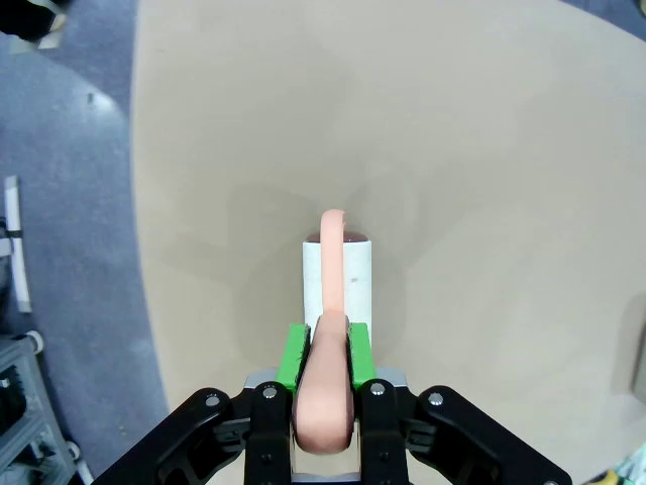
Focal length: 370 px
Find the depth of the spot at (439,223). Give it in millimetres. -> about 270 millimeters
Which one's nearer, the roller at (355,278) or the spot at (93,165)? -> the roller at (355,278)
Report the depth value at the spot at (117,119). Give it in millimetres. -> about 1035 millimeters
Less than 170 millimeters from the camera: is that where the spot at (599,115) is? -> nope
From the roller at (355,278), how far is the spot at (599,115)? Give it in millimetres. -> about 317 millimeters
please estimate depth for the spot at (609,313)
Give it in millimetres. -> about 306 millimeters
